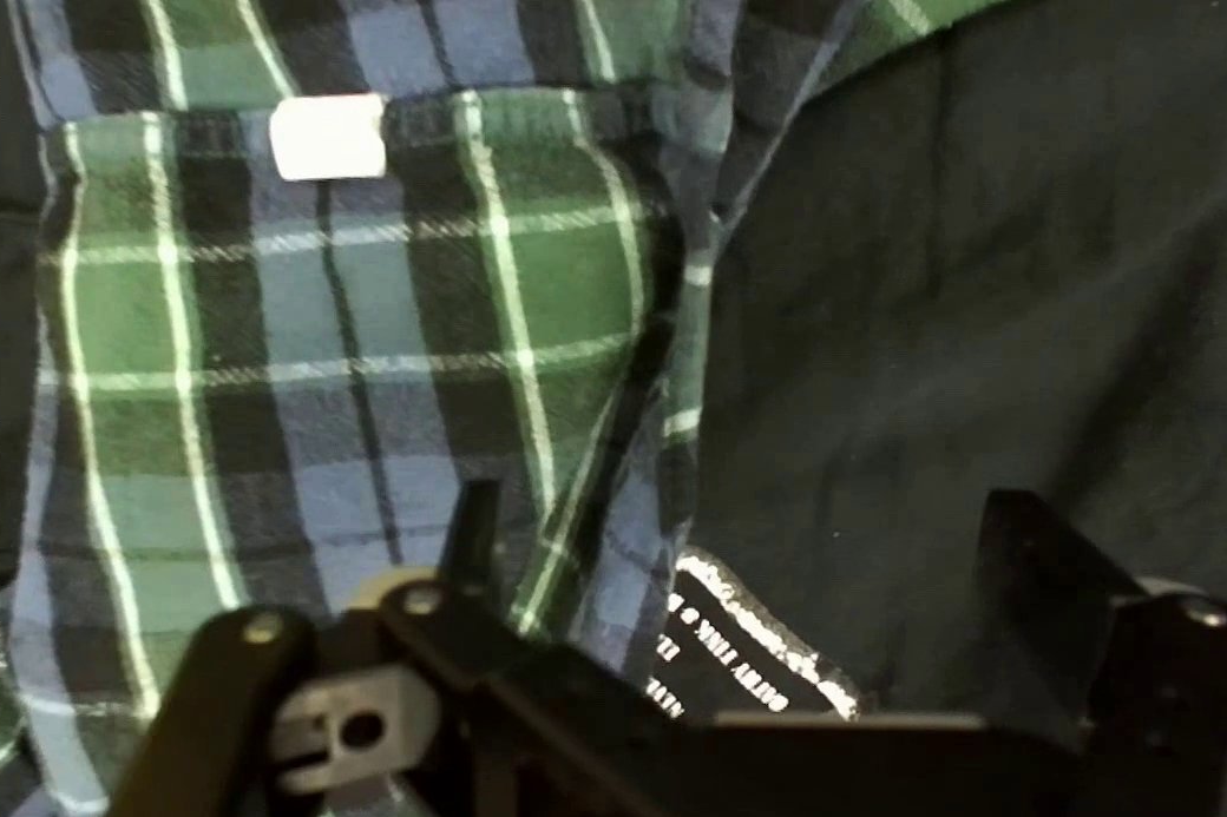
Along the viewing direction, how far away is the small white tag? I'd say 18.9 cm.
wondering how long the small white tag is It measures roughly 2.5 cm.
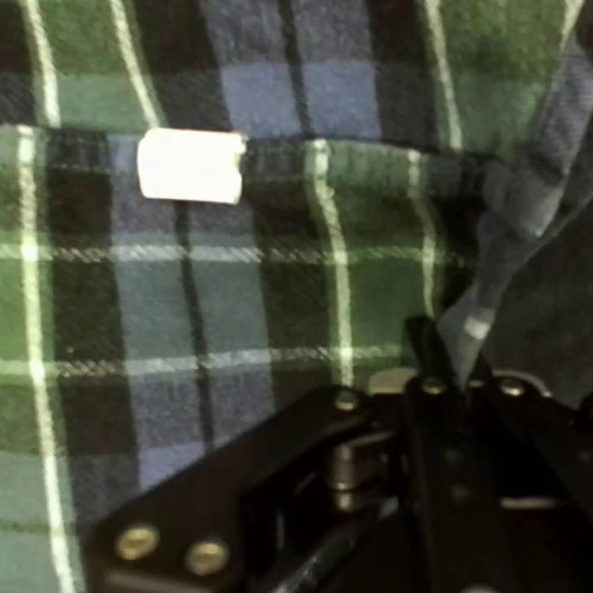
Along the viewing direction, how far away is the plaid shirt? I'd say 15.8 cm.
